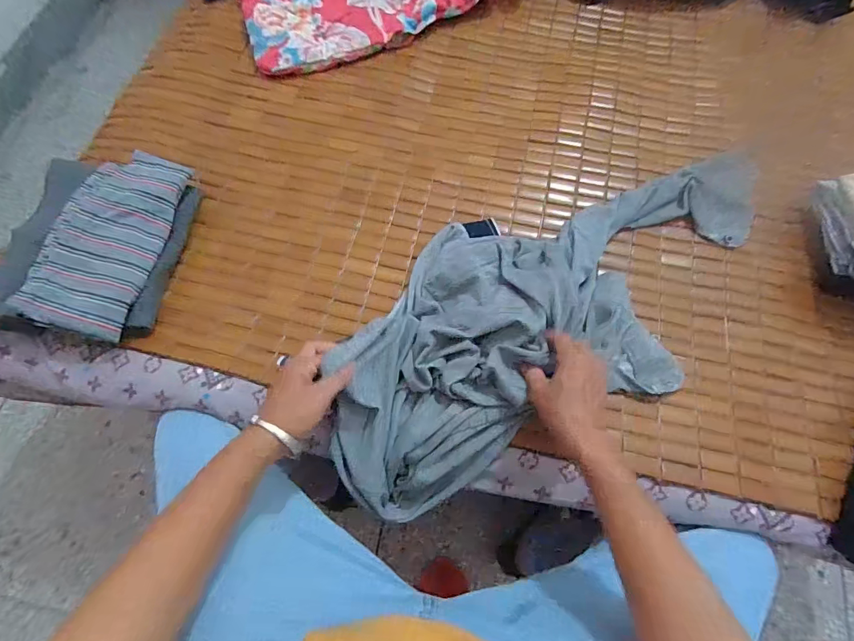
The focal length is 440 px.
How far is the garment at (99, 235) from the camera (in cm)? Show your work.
Edge pixels: (137, 151), (75, 334)
Actual span ≈ 23.7 cm
Span in the image = √((137 − 75)² + (334 − 151)²) = 193 px
Distance = focal length × actual span ÷ span in the image = 440 × 23.7 ÷ 193 = 54.0 cm
